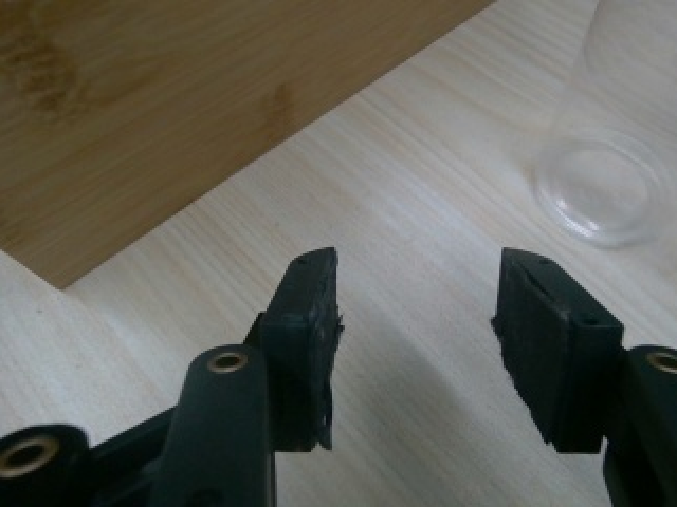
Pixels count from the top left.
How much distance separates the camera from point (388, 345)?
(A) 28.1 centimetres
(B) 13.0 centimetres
B
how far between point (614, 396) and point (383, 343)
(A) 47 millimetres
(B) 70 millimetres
B
